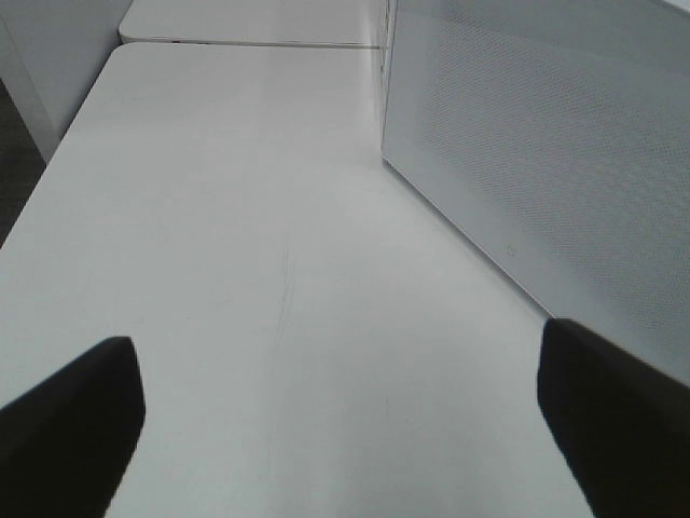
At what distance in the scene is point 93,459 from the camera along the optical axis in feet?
0.33

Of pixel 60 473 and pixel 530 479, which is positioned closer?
pixel 60 473

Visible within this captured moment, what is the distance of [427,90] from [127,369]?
1.263 feet

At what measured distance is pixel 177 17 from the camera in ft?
2.49

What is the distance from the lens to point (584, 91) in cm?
32.2

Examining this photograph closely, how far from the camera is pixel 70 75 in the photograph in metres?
0.61

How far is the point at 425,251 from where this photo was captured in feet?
1.57

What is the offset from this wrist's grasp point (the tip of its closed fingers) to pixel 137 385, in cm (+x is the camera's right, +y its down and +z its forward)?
(-4.6, 0.2, -0.1)

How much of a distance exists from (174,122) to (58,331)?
0.27 meters

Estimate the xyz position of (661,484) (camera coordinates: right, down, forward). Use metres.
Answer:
(0.048, 0.037, 0.081)

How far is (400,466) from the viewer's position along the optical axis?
35.4 cm

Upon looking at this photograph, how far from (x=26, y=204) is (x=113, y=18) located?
326 mm

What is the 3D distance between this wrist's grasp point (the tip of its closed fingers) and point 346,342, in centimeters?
30.0

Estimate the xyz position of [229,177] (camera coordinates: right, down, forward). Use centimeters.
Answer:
(-11.6, -5.9, 54.3)

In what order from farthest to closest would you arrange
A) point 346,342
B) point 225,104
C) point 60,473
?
point 225,104 → point 346,342 → point 60,473

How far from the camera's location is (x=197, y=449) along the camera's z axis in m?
0.36

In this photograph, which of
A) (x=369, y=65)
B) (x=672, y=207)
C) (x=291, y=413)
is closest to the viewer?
(x=672, y=207)

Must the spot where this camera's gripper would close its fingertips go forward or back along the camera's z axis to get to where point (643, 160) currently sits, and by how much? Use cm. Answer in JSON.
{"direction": "forward", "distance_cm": 18.7}

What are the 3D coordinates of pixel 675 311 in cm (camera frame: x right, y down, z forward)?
(20.4, 4.6, 32.9)

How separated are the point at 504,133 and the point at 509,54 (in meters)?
0.06

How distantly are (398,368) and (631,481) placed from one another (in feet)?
1.04

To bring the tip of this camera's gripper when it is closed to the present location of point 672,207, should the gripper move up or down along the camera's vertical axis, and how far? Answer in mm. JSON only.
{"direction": "up", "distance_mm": 47}

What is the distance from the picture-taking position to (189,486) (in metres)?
0.34

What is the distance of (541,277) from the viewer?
42.3 cm

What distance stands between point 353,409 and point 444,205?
0.21 m

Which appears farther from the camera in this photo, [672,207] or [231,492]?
[231,492]

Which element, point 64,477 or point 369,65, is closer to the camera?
point 64,477
